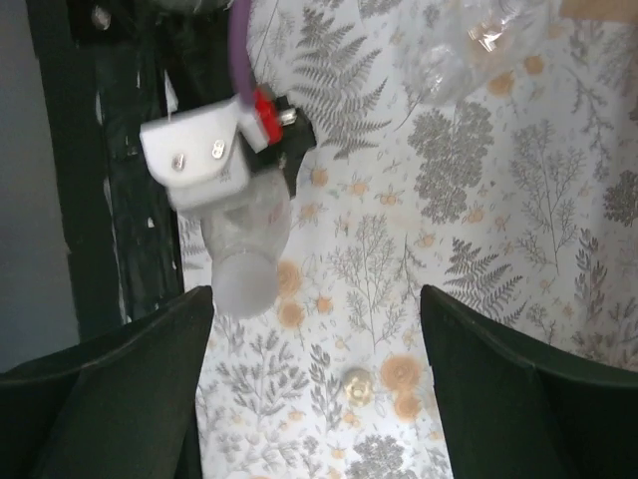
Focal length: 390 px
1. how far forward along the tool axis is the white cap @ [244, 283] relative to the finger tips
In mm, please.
24mm
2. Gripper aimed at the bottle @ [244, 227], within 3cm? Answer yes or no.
No
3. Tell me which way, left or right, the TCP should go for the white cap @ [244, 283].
Left
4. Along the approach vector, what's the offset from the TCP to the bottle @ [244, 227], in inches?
2.4in
